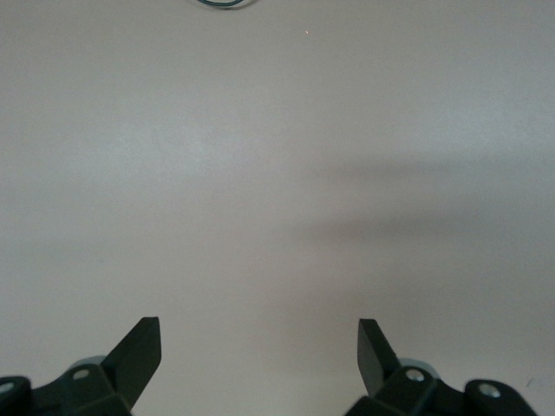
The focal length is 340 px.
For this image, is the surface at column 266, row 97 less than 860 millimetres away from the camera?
yes
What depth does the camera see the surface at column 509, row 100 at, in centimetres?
Approximately 50.4 centimetres.
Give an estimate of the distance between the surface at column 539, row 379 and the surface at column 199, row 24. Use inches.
Just about 31.7 inches.
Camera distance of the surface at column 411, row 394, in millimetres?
It's about 87 millimetres away.
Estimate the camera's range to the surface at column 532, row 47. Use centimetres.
Roughly 49.2 centimetres.
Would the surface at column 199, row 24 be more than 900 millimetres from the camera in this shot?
no
